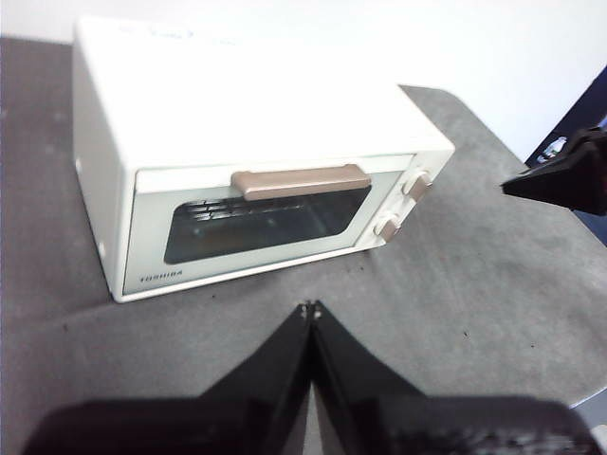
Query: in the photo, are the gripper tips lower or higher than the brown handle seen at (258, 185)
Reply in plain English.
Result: In the photo, the gripper tips appear lower than the brown handle seen at (258, 185).
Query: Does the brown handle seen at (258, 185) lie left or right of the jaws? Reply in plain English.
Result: I'd say left.
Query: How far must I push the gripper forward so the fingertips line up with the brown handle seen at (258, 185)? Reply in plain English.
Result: Approximately 22.8 cm.
